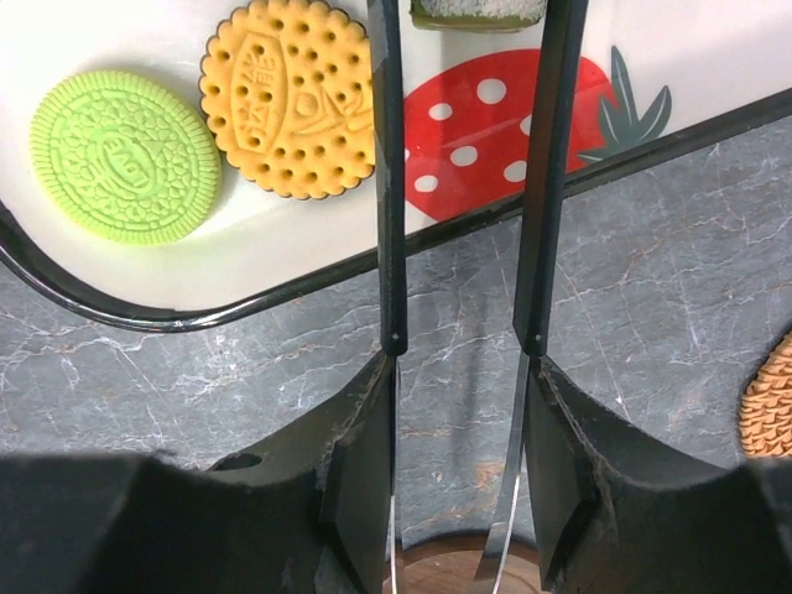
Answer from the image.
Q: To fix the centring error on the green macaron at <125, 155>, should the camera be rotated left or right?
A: left
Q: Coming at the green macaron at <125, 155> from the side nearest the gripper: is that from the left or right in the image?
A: right
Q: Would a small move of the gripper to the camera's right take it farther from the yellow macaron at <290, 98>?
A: yes
